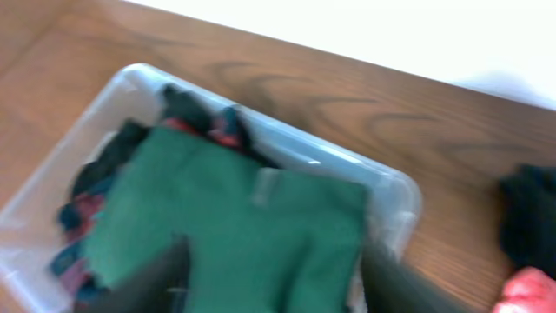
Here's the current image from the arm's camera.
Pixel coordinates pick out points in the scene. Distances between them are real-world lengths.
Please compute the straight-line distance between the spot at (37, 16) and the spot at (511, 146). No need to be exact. Just about 99 cm.
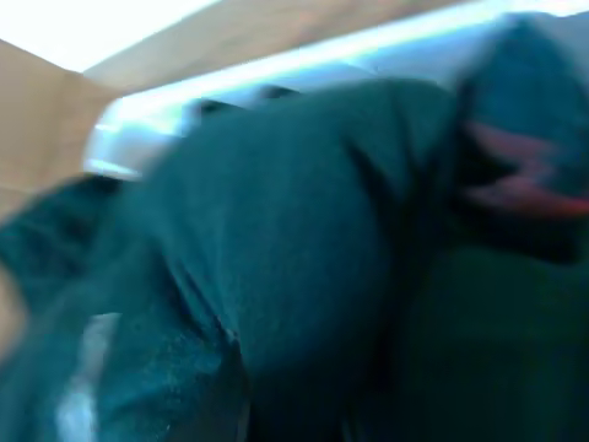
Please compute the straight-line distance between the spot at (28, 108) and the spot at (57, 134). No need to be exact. Just about 9 cm.
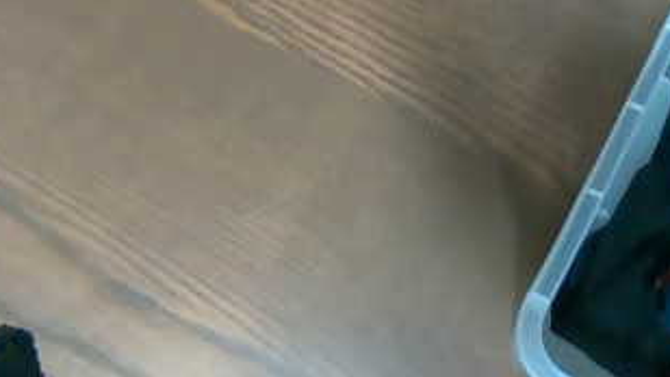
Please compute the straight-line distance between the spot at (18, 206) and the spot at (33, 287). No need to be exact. Just about 6 cm.
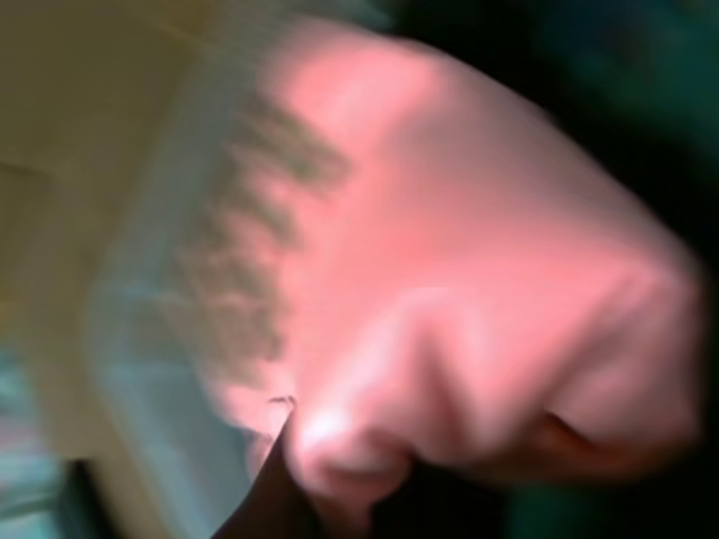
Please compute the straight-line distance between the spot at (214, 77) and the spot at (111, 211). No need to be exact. Just about 19 cm.
